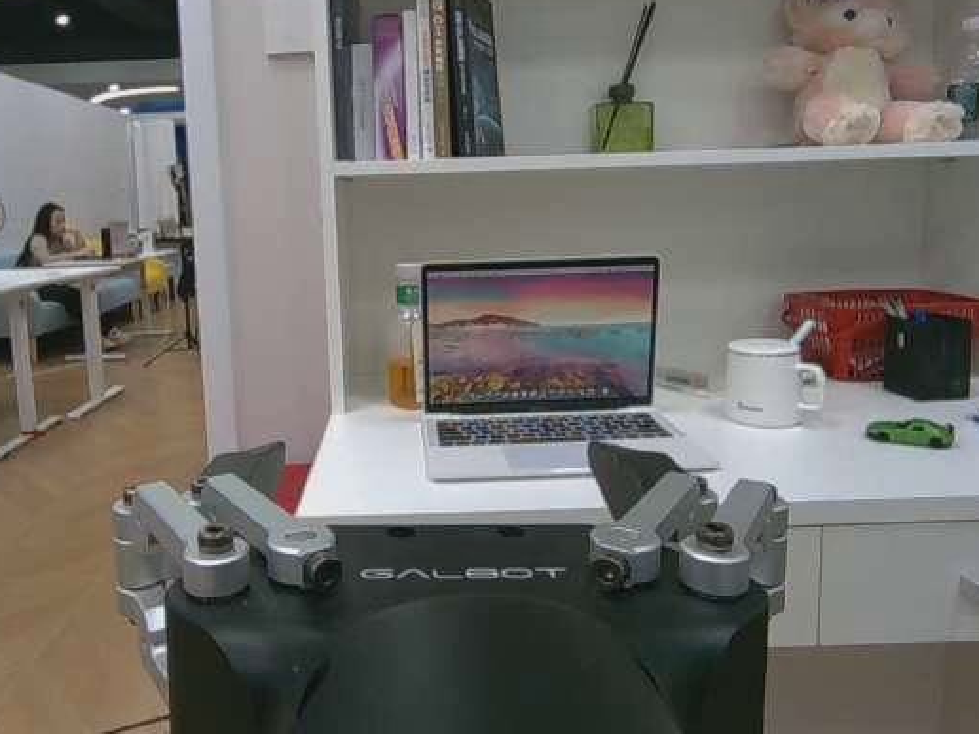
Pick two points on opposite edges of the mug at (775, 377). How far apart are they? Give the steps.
Physical size ≈ 10.6 cm
Edge pixels: (774, 427), (777, 340)
Size in the image = √((777 − 774)² + (427 − 340)²) = 87 px
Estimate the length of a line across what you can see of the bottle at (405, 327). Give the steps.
Physical size ≈ 19.9 cm
Edge pixels: (405, 264), (405, 406)
Size in the image = 406 − 264 = 142 px
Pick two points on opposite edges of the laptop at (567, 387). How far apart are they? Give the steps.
Physical size ≈ 23.5 cm
Edge pixels: (563, 261), (571, 475)
Size in the image = √((571 − 563)² + (475 − 261)²) = 214 px
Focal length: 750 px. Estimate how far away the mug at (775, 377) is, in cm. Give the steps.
Distance = focal length × physical size ÷ size in the image = 750 × 10.6 ÷ 87 = 91.4 cm
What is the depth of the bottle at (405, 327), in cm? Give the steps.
Distance = focal length × physical size ÷ size in the image = 750 × 19.9 ÷ 142 = 105.1 cm
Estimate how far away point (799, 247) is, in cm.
123.7
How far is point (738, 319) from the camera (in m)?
1.25
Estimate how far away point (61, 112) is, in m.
6.36
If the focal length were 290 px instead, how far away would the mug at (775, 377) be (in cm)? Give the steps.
Distance = focal length × physical size ÷ size in the image = 290 × 10.6 ÷ 87 = 35.3 cm
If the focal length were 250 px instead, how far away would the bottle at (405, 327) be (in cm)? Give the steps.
Distance = focal length × physical size ÷ size in the image = 250 × 19.9 ÷ 142 = 35.0 cm
